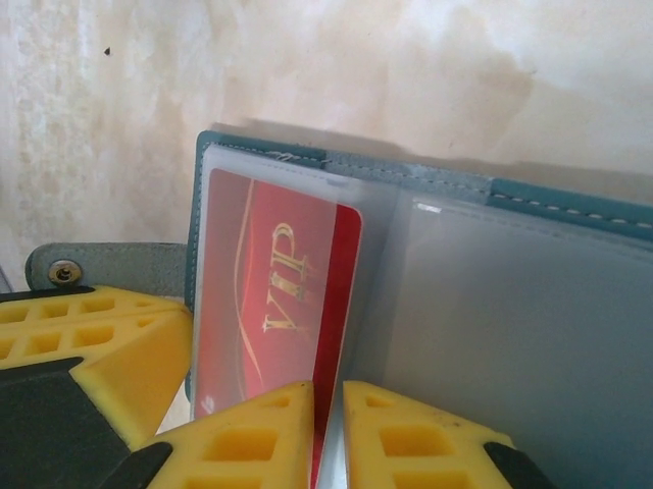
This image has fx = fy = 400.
<question>Is the card at (275, 295) in front of the surface at (131, 183), as seen from the camera?</question>
<answer>yes</answer>
<question>How long would a straight line from the surface at (406, 295) to the facing sleeve at (509, 336) be?</question>
<answer>2.1 cm</answer>
<question>Which is the more faraway one, the surface at (346, 39) or the facing sleeve at (509, 336)?</question>
<answer>the surface at (346, 39)</answer>
<question>So is the surface at (293, 452) further from the camera than 4 cm, would you say?</question>
<answer>yes</answer>
<question>how far away is the surface at (162, 435) from the camera in this shot</question>
<answer>6.8 cm</answer>
